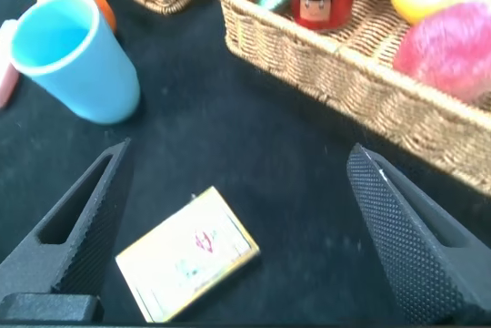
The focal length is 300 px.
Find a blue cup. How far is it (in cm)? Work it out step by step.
Position in the image: (100, 80)
Edge pixels: (41, 85), (115, 40)
Size in the image = sqrt((115 - 41)^2 + (85 - 40)^2) = 87 px
Real size: about 7.0 cm
Distance = focal length * real size / size in the image = 300 * 7.0 / 87 = 24.1 cm
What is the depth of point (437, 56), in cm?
19.4
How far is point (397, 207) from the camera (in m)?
0.092
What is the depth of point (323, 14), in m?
0.264
